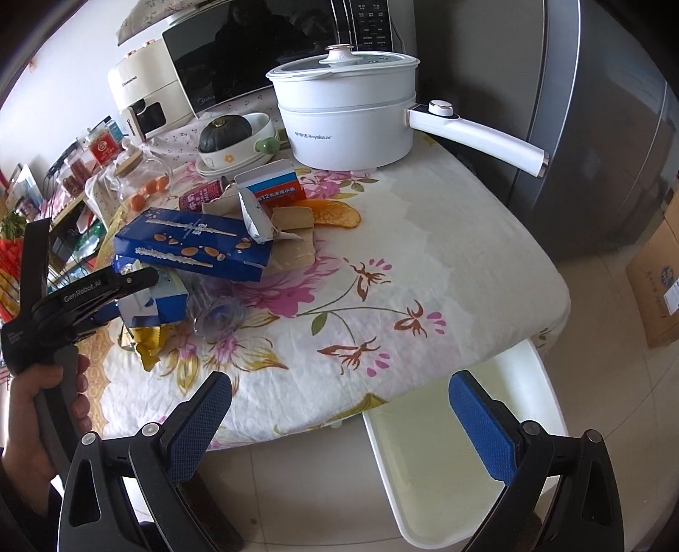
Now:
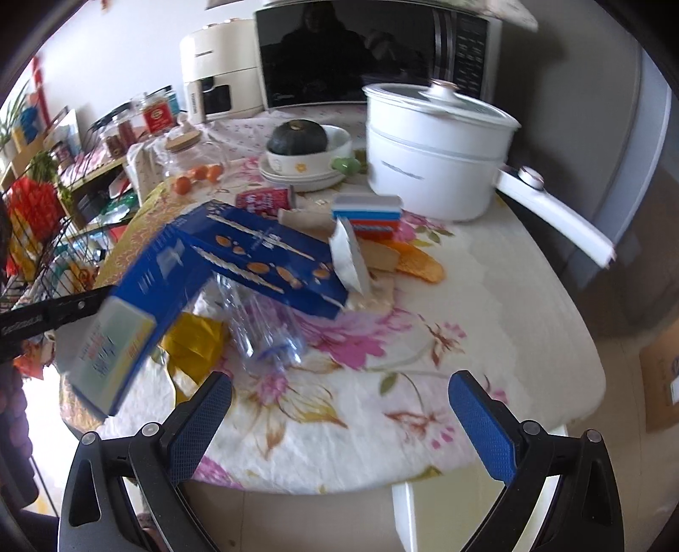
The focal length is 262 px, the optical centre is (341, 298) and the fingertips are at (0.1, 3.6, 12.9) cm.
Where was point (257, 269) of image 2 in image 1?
[189, 252]
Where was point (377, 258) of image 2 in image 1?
[292, 219]
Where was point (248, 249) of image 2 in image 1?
[180, 239]
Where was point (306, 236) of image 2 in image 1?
[228, 218]
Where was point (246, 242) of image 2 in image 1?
[179, 234]
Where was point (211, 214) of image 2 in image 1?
[149, 219]
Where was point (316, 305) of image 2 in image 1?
[240, 268]
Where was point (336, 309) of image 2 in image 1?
[259, 270]
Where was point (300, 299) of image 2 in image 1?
[228, 269]
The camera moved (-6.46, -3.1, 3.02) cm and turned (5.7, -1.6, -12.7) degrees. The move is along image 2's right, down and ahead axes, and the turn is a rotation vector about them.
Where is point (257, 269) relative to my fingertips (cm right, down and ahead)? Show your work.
Same point in image 1: (189, 252)
Lens distortion: too large to triangulate
Depth ≈ 20.4 cm
Right of the camera ≈ -6.8 cm
Down from the camera ≈ -2.4 cm
From the fingertips = (right, down, depth) − fingertips = (-6.8, -2.4, 20.4) − (0.1, 3.6, 12.9) = (-6.9, -6.0, 7.5) cm
Is that point where the fingertips would close? no
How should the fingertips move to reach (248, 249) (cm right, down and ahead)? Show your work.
Same point in image 1: (180, 239)
Lens distortion: too large to triangulate
Depth ≈ 21.3 cm
Right of the camera ≈ -8.0 cm
Down from the camera ≈ -4.2 cm
From the fingertips = (right, down, depth) − fingertips = (-8.0, -4.2, 21.3) − (0.1, 3.6, 12.9) = (-8.1, -7.8, 8.4) cm
Is that point where the fingertips would close? no
